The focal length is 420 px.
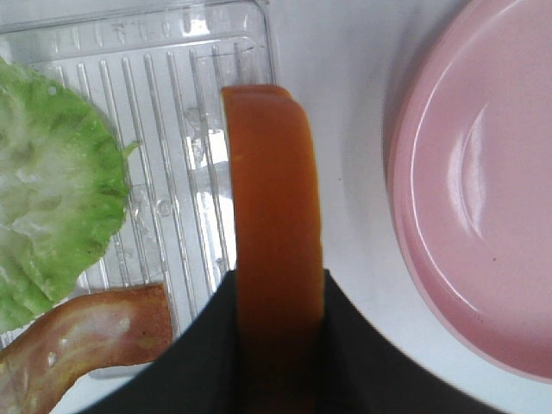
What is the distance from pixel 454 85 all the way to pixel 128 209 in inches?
6.85

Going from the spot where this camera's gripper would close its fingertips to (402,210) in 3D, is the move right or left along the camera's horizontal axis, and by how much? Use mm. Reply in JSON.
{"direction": "right", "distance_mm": 62}

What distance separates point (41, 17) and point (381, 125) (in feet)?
0.570

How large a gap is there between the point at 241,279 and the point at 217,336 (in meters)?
0.012

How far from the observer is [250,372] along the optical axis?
0.280 feet

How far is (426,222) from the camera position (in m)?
0.218

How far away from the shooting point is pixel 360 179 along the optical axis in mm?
223

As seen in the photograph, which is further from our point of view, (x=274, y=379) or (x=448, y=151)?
(x=448, y=151)

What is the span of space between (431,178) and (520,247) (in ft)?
0.205

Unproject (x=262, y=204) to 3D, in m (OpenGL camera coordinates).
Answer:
(-0.002, -0.003, -0.085)

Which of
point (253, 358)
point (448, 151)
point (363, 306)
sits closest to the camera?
point (253, 358)

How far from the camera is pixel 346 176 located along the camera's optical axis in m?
0.222

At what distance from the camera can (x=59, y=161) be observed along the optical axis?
0.206 m

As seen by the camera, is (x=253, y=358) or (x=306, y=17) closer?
(x=253, y=358)

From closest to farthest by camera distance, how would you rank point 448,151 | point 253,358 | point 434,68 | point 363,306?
point 253,358, point 434,68, point 448,151, point 363,306

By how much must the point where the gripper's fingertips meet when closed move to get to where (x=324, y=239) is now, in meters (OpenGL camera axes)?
(0.027, 0.004, -0.107)

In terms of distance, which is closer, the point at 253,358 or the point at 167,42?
the point at 253,358

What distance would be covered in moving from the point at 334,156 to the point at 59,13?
150mm

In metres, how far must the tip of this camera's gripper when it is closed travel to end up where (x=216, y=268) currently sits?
0.114

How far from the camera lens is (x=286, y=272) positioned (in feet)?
0.278

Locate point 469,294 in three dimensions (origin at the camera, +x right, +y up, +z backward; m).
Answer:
(0.103, -0.056, -0.227)

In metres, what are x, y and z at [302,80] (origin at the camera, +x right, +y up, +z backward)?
(0.014, 0.054, -0.213)

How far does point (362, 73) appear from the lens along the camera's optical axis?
212 mm

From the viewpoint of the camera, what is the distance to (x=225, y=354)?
7.7cm

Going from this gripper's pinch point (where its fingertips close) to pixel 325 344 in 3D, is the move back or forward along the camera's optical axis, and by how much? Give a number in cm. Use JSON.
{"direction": "back", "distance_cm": 3.1}

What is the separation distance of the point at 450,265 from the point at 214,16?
0.569 ft

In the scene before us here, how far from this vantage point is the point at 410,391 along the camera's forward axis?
0.210 ft
